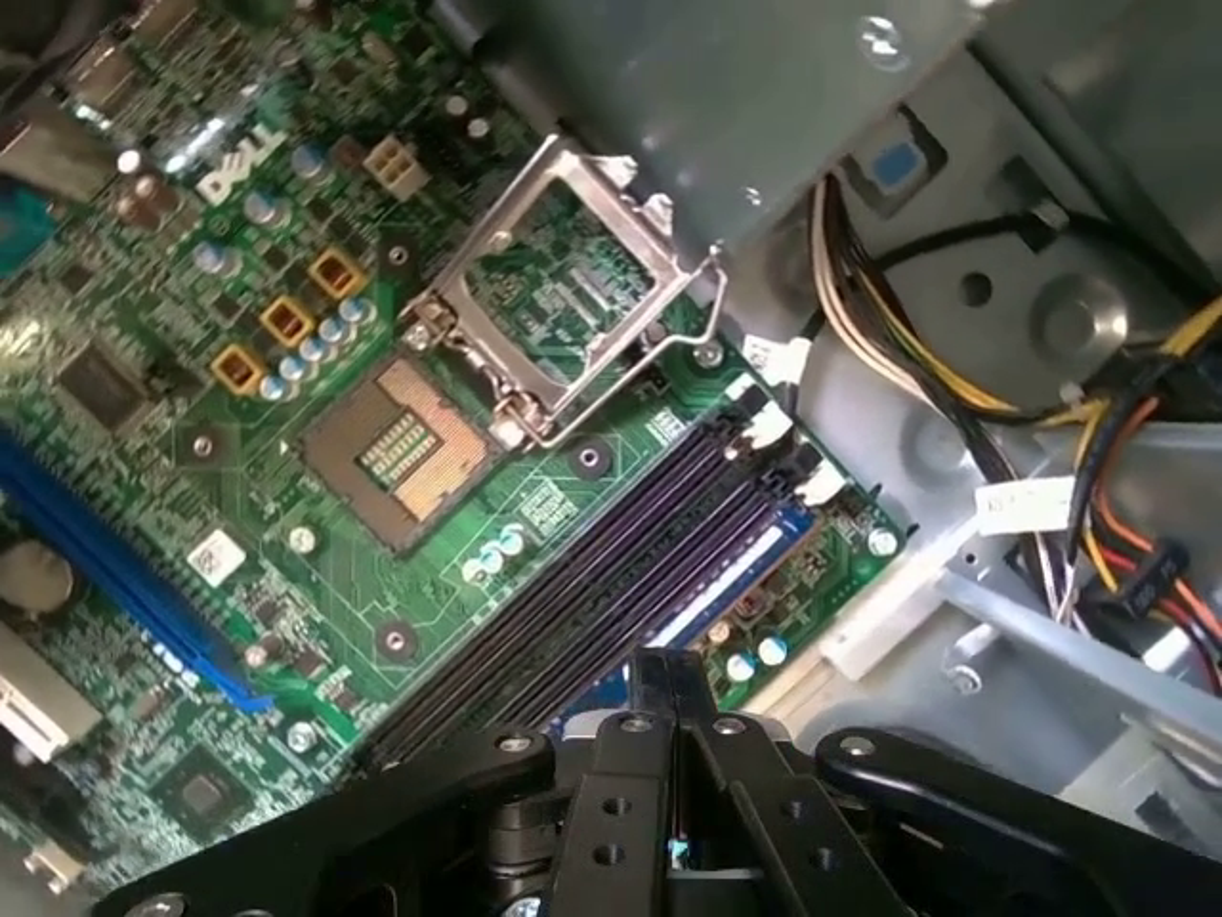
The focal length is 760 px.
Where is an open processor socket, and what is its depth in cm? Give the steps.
Position in the image: (401, 449)
Endpoints: (345, 398), (449, 506)
Span in the image = sqrt((449 - 345)^2 + (506 - 398)^2) = 150 px
Actual span: about 4.0 cm
Depth = focal length * actual span / span in the image = 760 * 4.0 / 150 = 20.3 cm
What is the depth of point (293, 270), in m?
0.20
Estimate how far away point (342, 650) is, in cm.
21.2
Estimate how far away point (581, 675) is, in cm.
20.9
